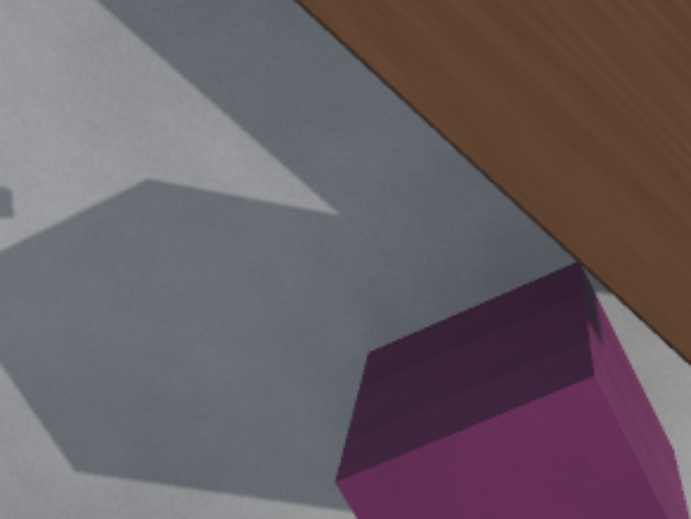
Based on this photo, what's the distance between point (34, 150) and the block at (521, 475), in cm? A rough figure will do. Just the number.
11
Is the gap between the camera and point (34, 150) smaller than 9.5 cm? Answer yes or no.
no
How far away does the block at (521, 475) sit from the point where this was shot, in cm? A rough figure will do. Just the number.
19
